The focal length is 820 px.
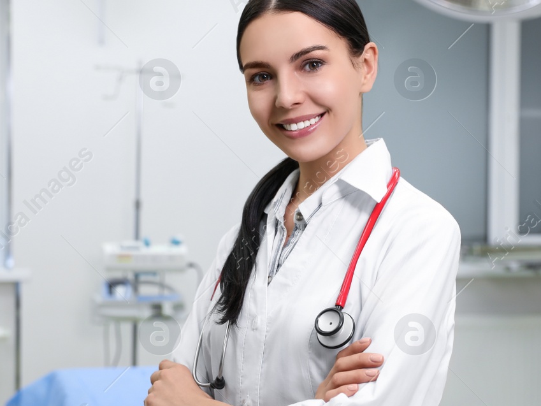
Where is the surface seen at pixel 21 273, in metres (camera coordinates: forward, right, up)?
(3.14, -0.94, -0.27)

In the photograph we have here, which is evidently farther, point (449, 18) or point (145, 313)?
point (449, 18)

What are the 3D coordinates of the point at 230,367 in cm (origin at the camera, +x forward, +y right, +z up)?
(103, -5, -21)

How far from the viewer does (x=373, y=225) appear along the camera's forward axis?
38.4 inches

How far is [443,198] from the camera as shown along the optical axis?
3.65 m

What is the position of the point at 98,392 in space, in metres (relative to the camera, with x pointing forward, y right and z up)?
(2.19, -0.46, -0.50)

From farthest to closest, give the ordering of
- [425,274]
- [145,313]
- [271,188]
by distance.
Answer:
[145,313] > [271,188] > [425,274]

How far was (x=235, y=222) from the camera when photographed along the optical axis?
3.35 metres

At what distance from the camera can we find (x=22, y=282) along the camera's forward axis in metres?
3.19

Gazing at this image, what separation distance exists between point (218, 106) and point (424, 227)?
244 cm

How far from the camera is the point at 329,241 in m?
1.00

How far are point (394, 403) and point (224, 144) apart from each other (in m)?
2.53

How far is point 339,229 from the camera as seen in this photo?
39.5 inches

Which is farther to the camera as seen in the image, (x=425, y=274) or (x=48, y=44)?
(x=48, y=44)

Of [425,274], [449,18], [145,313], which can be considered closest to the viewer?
[425,274]

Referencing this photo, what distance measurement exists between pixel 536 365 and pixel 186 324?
2751 mm

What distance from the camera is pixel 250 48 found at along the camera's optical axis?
995 millimetres

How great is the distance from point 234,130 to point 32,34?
0.85 m

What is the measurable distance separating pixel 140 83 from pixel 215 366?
90.3 inches

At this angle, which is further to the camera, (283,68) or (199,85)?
(199,85)

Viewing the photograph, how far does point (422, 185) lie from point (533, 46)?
812mm

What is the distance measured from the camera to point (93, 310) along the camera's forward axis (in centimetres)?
325

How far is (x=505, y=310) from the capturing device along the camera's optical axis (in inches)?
142
